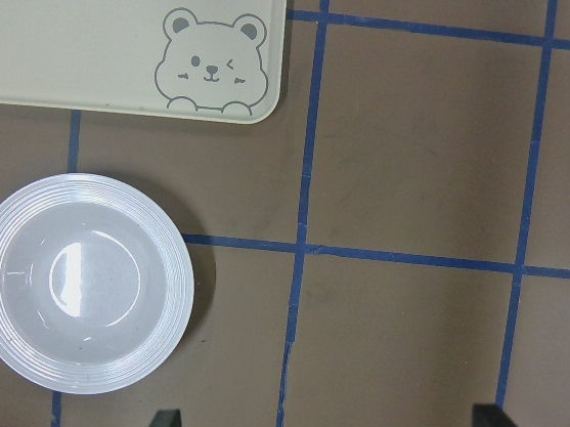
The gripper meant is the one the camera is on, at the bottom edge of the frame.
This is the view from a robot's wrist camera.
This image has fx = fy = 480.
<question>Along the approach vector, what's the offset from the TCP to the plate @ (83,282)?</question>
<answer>34.2 cm</answer>
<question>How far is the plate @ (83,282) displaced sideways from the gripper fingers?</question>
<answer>left: 23.0 cm</answer>
